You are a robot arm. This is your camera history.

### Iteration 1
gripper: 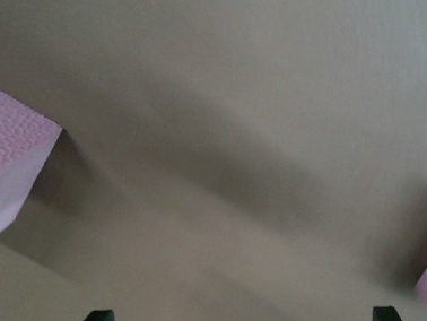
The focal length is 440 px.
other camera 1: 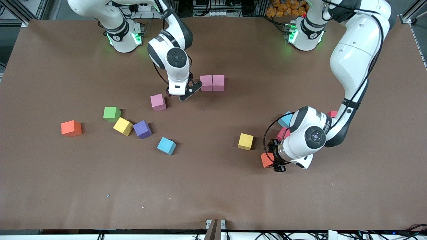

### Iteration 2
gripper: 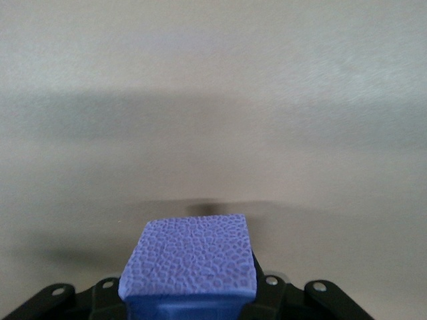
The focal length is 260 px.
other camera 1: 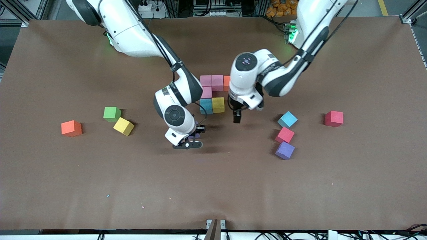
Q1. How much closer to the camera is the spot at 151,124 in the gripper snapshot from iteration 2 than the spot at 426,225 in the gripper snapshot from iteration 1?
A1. 4.3 centimeters.

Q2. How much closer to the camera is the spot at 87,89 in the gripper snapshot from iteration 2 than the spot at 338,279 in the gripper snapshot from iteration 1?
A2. 6.4 centimeters.

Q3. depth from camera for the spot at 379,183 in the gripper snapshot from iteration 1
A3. 21.3 centimeters.

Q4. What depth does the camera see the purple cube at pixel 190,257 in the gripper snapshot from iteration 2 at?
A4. 11.8 centimeters.

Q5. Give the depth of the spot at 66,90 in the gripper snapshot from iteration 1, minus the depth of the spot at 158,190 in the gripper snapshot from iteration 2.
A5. 3.0 centimeters.

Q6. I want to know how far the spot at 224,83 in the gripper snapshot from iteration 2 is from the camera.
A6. 16.5 centimeters.

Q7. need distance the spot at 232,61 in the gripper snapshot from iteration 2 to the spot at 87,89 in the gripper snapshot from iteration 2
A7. 9.8 centimeters.

